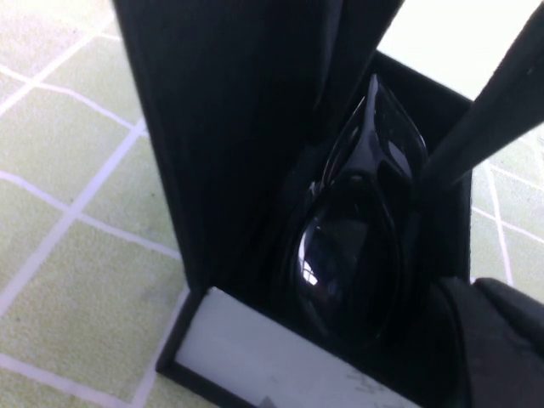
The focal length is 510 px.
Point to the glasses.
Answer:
[362,246]

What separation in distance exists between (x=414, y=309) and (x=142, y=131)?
11.7 centimetres

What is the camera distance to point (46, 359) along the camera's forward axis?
123 millimetres

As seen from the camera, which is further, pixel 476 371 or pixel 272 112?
pixel 272 112

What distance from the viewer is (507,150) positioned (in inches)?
11.11

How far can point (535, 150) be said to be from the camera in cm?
29.4

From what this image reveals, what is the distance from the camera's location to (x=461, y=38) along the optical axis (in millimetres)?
380

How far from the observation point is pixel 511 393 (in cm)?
7.1

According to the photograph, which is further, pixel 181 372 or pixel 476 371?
pixel 181 372

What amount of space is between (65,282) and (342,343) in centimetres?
7.5

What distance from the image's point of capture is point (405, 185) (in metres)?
0.148

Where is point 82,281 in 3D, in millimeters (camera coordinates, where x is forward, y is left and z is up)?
(140, 51, -19)

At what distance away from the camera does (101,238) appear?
152mm

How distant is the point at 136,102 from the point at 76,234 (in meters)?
0.070

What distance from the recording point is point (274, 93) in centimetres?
13.1

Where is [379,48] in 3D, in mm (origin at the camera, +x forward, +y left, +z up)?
(315, -68, 99)

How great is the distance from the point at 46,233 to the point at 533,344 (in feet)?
0.406

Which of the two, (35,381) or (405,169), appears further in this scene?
(405,169)
